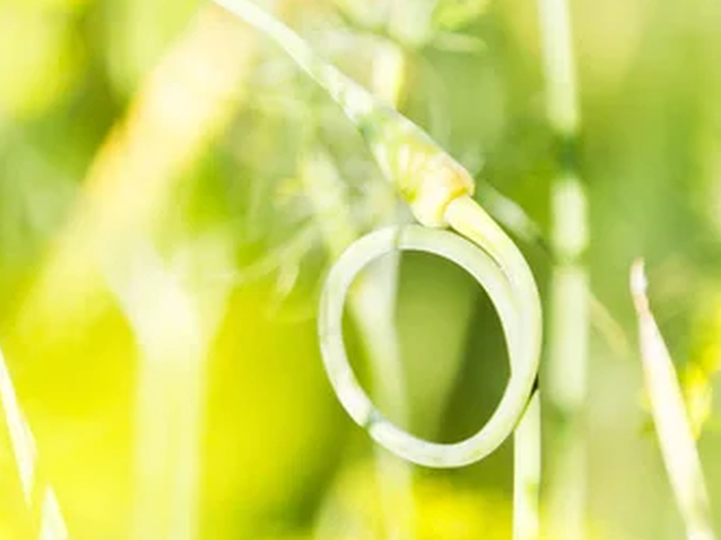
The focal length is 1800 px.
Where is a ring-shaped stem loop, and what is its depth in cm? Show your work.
Position in the image: (506, 305)
Edge pixels: (423, 227), (454, 467)
Apparent size = √((454 - 423)² + (467 - 227)²) = 242 px
Physical size ≈ 6.3 cm
Depth = focal length · physical size / apparent size = 1800 · 6.3 / 242 = 46.9 cm
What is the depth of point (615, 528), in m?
0.536
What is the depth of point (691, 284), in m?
0.536
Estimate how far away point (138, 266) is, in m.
0.570
